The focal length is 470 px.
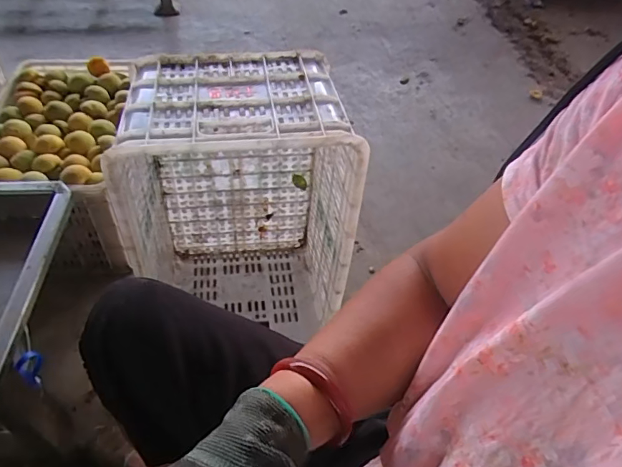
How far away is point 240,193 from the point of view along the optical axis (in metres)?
0.979

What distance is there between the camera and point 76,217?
0.918m

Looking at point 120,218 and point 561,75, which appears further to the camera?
point 561,75

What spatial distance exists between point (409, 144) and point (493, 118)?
12.86 inches

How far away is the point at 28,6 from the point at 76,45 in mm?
238

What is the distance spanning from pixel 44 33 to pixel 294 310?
1.787 m

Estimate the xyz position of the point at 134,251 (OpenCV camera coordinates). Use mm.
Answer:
(-269, 27, 688)

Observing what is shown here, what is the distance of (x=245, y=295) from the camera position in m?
1.022

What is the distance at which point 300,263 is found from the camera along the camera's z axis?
1.099 m

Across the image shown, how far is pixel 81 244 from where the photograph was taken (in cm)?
98.4

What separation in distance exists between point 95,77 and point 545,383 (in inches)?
47.90

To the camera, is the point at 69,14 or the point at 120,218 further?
the point at 69,14

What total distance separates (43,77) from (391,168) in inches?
37.91

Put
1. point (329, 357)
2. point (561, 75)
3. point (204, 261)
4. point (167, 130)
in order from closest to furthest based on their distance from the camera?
1. point (329, 357)
2. point (167, 130)
3. point (204, 261)
4. point (561, 75)

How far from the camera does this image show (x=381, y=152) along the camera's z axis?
1.421 meters

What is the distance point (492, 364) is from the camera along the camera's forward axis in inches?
9.87

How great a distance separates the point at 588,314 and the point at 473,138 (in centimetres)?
138.5

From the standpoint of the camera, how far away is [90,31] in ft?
6.414

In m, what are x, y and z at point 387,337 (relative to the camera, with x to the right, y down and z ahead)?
(0.053, 0.074, 0.334)

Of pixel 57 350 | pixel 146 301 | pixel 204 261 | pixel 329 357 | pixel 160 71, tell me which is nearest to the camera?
pixel 329 357

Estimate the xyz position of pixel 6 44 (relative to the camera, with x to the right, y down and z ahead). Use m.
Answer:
(-1.321, -0.821, 1.915)

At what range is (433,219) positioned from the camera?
4.142 ft

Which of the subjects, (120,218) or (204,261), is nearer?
(120,218)
